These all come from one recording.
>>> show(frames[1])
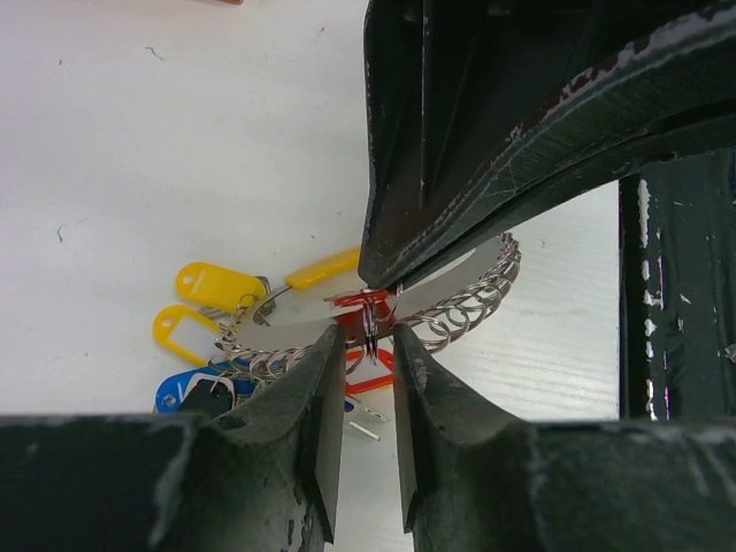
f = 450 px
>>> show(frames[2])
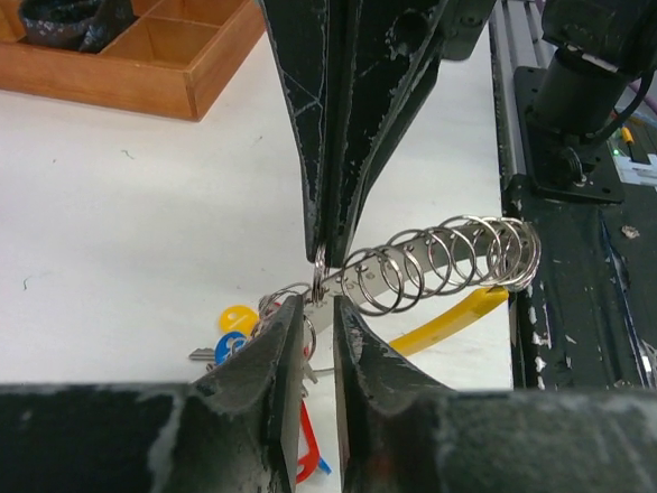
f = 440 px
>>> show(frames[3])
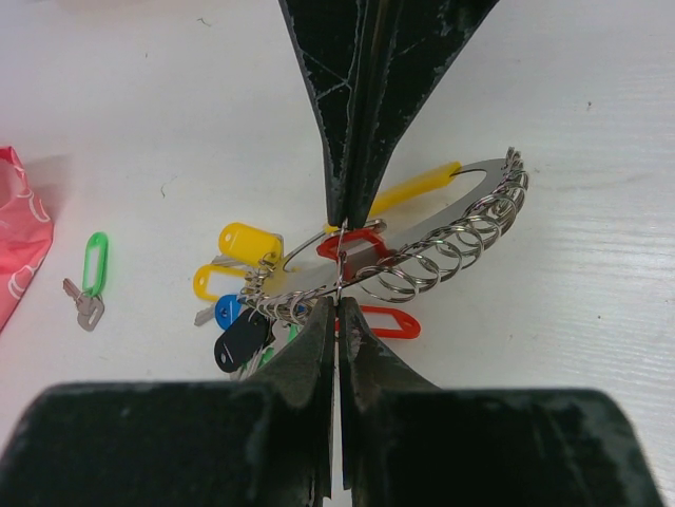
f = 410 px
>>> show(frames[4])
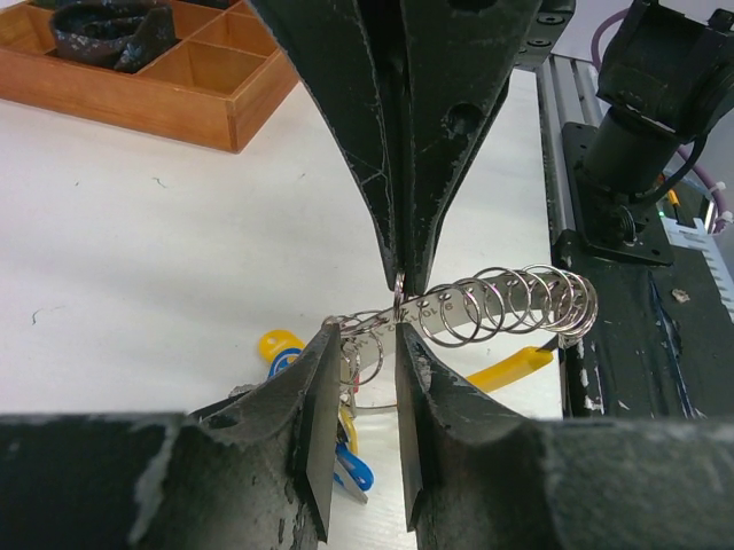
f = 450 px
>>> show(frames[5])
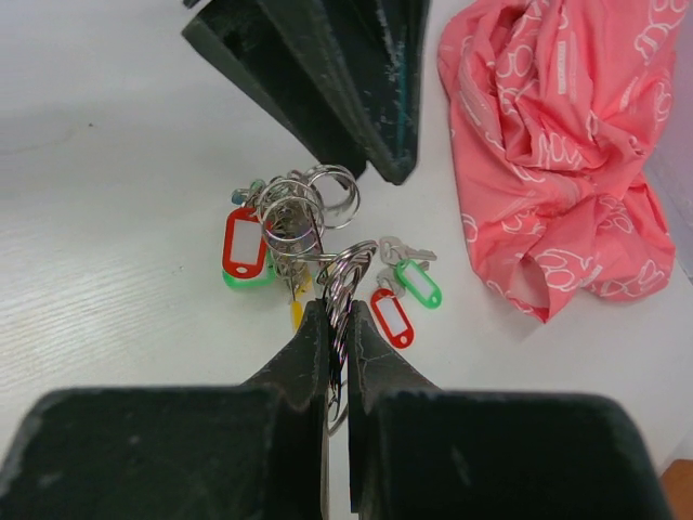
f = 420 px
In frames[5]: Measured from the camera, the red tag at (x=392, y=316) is 32.6 centimetres away.
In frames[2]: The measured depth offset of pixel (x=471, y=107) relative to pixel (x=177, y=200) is 9.9 centimetres.
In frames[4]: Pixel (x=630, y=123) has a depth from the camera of 33.9 centimetres.
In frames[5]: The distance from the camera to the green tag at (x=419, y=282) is 34.3 centimetres.
